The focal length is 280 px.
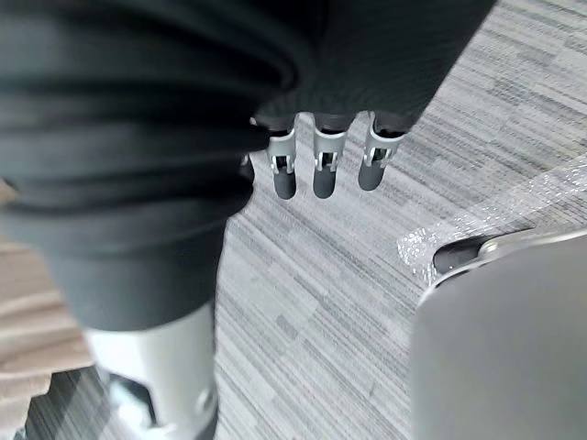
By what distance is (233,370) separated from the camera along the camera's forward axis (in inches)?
28.15

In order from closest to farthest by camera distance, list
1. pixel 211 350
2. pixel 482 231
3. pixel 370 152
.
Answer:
pixel 211 350
pixel 370 152
pixel 482 231

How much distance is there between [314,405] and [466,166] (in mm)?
601

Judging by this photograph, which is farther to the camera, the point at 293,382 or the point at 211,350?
the point at 293,382

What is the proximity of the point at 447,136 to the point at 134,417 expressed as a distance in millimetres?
657

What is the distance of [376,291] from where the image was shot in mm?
591

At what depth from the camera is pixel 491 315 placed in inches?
6.48

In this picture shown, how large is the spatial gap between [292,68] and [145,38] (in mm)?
30

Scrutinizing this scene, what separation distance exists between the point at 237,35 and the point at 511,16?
0.78 meters

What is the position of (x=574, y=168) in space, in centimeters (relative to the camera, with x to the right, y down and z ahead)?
(50.7, -11.0, 47.7)

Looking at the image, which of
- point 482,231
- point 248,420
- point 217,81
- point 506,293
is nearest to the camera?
point 217,81

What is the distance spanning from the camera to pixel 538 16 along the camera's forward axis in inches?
20.43

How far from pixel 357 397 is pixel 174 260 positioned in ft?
2.14

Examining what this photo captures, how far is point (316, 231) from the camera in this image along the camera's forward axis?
25.92 inches

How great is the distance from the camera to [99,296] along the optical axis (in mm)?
62

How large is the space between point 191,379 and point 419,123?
654 millimetres

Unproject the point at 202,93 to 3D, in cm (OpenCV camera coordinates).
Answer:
(-1.5, -2.5, 5.0)

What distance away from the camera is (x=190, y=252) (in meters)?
0.07

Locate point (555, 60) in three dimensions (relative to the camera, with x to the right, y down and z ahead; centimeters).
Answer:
(50.3, -32.0, 50.2)

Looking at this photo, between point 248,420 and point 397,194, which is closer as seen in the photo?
point 397,194

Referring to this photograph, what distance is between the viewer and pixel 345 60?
0.06 metres

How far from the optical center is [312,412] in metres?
0.62

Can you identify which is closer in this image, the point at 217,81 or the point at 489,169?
the point at 217,81
